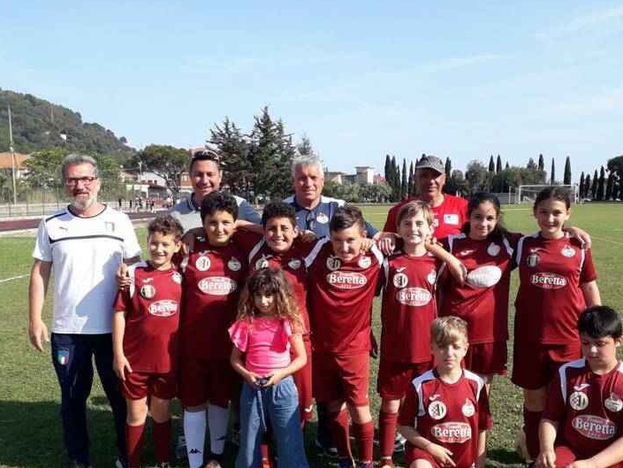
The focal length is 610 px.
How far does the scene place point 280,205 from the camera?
12.0ft

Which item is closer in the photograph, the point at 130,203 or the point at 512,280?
the point at 512,280

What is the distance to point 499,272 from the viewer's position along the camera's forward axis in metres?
3.73

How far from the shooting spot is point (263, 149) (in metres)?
32.3

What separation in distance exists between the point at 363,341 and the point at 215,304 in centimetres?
93

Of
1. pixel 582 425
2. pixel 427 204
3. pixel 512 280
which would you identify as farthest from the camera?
pixel 512 280

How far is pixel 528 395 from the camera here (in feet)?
12.2

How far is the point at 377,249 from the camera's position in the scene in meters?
3.72

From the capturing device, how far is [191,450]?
3665 mm

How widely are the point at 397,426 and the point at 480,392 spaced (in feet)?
1.83

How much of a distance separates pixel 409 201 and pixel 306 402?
55.5 inches

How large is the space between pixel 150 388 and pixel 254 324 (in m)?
0.83

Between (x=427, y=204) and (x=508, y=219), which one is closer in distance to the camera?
(x=427, y=204)

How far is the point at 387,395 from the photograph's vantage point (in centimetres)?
367

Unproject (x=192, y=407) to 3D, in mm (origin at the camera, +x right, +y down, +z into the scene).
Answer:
(-734, 1066, 3685)

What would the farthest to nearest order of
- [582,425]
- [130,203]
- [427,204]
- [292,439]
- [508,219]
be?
[130,203]
[508,219]
[427,204]
[292,439]
[582,425]

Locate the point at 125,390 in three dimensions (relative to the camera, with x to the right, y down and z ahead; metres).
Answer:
(-1.13, 0.95, 3.63)

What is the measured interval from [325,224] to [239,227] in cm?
61

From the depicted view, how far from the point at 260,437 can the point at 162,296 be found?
102cm

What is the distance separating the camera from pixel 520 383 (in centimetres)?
370

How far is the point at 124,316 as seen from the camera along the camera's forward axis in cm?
363

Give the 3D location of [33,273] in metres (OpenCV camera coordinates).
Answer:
(-1.72, 0.25, 3.75)
